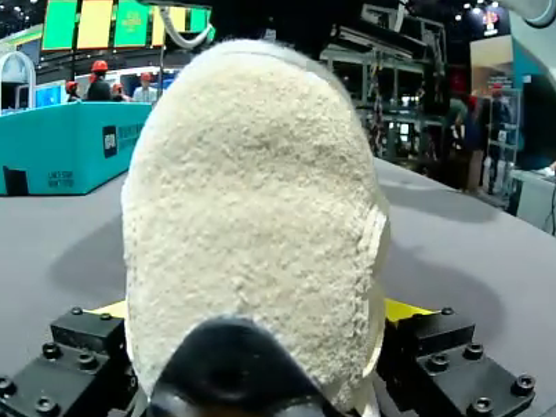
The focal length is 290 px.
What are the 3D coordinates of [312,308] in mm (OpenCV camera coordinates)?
(7, 20, 56)

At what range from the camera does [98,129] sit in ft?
1.308

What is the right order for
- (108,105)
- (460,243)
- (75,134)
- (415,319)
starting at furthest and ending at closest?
(108,105)
(75,134)
(460,243)
(415,319)

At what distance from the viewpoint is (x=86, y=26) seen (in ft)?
11.544

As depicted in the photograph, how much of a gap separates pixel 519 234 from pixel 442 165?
2842mm

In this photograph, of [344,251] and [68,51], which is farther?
[68,51]

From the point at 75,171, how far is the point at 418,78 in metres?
2.894

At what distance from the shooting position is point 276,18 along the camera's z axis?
97 mm

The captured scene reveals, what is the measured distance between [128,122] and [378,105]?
7.822ft

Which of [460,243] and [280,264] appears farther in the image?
[460,243]

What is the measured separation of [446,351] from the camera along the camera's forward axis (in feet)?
0.216

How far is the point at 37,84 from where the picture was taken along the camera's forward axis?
3611 mm

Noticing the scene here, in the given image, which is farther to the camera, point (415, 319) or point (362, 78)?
point (362, 78)

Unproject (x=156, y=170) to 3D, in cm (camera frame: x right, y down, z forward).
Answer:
(-2.6, -0.8, 5.9)

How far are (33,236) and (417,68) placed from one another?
291.7 cm

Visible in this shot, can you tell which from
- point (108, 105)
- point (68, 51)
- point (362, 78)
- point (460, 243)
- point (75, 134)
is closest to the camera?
point (460, 243)

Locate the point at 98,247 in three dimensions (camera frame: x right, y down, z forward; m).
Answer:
(-0.160, 0.038, 0.226)

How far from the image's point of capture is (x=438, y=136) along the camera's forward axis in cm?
262.3

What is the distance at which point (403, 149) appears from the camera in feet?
9.089

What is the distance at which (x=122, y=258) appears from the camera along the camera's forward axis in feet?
0.701

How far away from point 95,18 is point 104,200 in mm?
5390

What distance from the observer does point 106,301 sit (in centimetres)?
15.8
